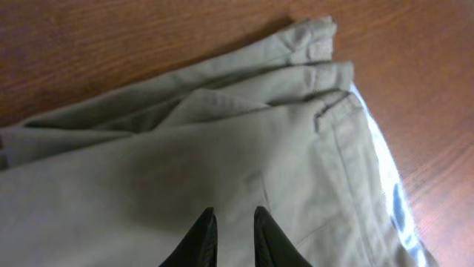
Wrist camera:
If the end effector should aim straight at the cloth seen at x=234, y=136, what in-plane move is needed, in millimeters? Use signs: + is right and up.

(-2, 6)

How far is the cloth seen at x=234, y=136 from where the picture was taken, in millimeters?

148

